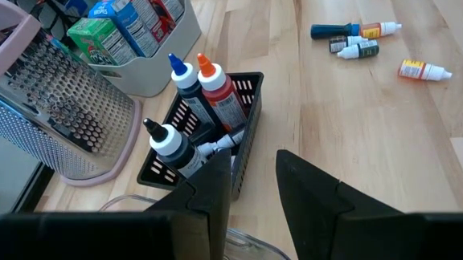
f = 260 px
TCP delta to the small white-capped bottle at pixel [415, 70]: 0.196 metres to the right / 0.007 metres up / 0.194 metres forward
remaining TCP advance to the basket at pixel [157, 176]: 0.158 metres
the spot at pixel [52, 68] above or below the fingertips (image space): above
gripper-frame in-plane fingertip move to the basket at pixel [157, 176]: 0.095 metres to the left / 0.107 metres down
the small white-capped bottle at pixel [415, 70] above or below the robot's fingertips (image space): above
